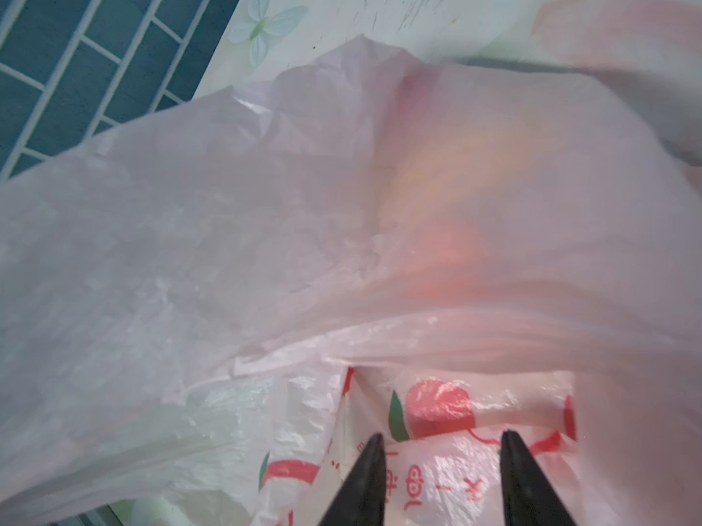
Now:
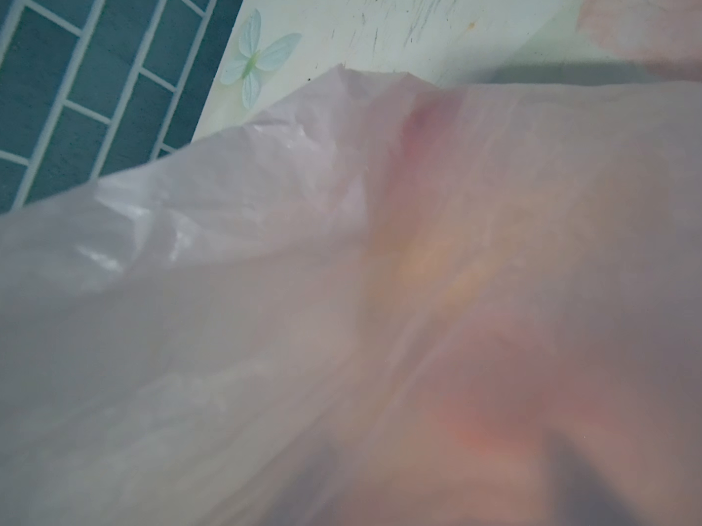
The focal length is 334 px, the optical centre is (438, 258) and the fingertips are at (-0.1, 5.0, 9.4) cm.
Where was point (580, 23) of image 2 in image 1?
[533, 31]
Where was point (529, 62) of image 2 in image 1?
[494, 55]
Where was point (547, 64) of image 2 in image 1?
[506, 58]
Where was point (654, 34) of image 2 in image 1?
[581, 45]
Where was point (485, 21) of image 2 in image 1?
[464, 19]
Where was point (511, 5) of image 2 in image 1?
[485, 9]
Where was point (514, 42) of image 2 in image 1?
[485, 38]
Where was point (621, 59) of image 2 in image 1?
[558, 60]
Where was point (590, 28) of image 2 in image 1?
[540, 35]
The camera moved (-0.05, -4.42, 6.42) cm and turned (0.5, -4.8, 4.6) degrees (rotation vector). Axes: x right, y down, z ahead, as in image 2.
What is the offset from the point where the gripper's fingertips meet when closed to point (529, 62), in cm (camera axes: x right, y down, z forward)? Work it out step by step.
In image 1: (494, 55)
Lens distortion: small, but non-square pixels can throw off triangulation
Estimated depth ≈ 21.5 cm
Right of the camera ≈ 5.8 cm
Down from the camera ≈ -11.9 cm
Offset = (right, down, depth) - fingertips = (5.8, -11.9, 21.5) - (-0.1, 5.0, 9.4) = (5.9, -16.9, 12.1) cm
Would the fingertips close on that exact spot? no
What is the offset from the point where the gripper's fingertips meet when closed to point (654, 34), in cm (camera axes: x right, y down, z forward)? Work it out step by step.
In image 1: (581, 45)
Lens distortion: small
Corrected for the turn = (581, 45) rotated by (-0.5, 4.8, -4.6) degrees = (596, 29)
Parallax in x = 596 - 654 = -58 px
Pixels from centre = 596 - 438 = 158 px
Depth = (focal length · move right - pixels from centre · move ahead) / parallax = (334 · (-0.05) - 158 · 6.42) / (-58) = (-16.7 - 1014.36) / (-58) = -1031.06 / (-58) = 17.8 cm
Right of the camera ≈ 11.5 cm
Down from the camera ≈ -11.2 cm
Offset = (right, down, depth) - fingertips = (11.5, -11.2, 17.8) - (-0.1, 5.0, 9.4) = (11.6, -16.2, 8.4) cm
Would the fingertips close on that exact spot? no
